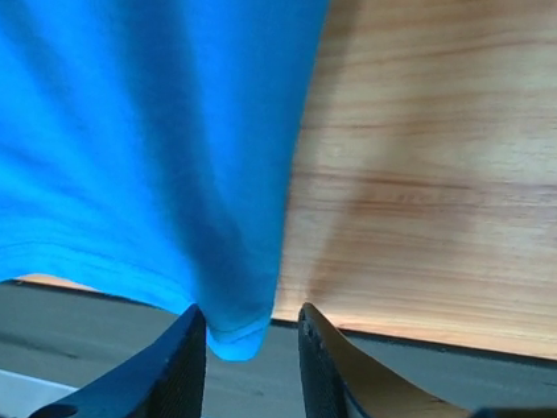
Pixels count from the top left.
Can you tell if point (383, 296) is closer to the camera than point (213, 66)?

Nope.

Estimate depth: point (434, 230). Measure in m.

It's roughly 0.109m from the lens.

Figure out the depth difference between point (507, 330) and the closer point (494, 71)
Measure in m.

Roughly 0.053m.

